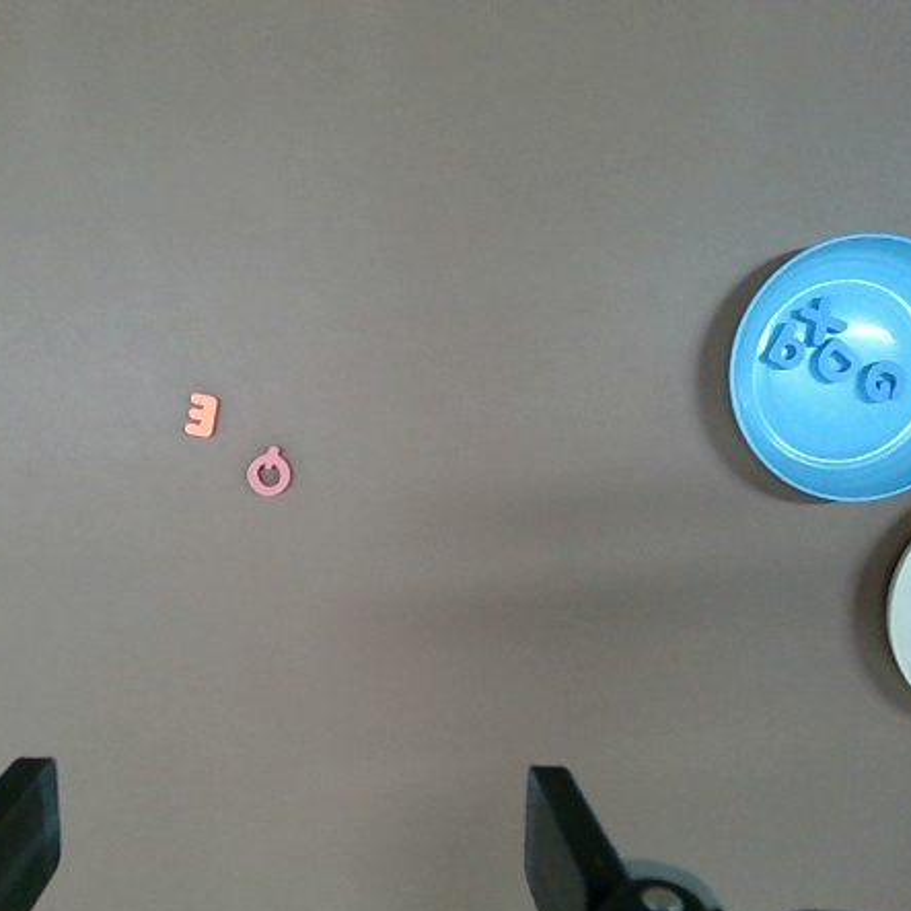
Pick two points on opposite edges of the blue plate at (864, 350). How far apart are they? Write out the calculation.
Physical span ≈ 19.8 cm
Opposite edges: (862, 235), (862, 500)
Span in pixels = 500 - 235 = 265 px
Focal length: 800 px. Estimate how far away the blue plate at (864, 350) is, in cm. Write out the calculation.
Distance from the camera = focal length * physical span / span in pixels = 800 * 19.8 / 265 = 59.8 cm
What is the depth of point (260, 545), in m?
0.633
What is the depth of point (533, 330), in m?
0.614
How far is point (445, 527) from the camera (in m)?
0.631
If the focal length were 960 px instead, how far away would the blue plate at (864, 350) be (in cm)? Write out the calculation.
Distance from the camera = focal length * physical span / span in pixels = 960 * 19.8 / 265 = 71.7 cm
